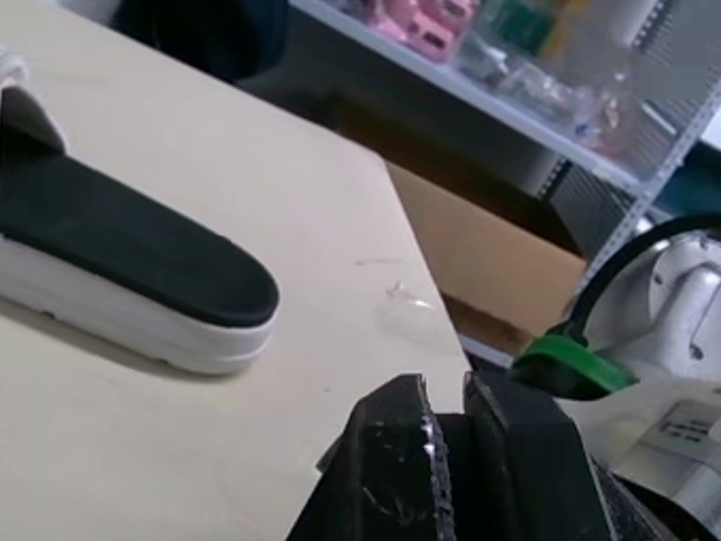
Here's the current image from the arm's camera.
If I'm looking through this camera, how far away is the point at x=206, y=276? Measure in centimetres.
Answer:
Roughly 35.0 centimetres from the viewpoint.
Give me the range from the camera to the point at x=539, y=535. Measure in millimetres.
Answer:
64 millimetres or so.
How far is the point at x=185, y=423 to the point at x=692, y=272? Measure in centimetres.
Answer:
Estimated: 18.7 centimetres.
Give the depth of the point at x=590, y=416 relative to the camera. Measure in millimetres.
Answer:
Roughly 183 millimetres from the viewpoint.
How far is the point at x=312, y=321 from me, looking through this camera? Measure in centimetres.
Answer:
Approximately 42.5 centimetres.
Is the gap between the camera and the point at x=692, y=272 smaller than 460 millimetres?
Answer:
yes
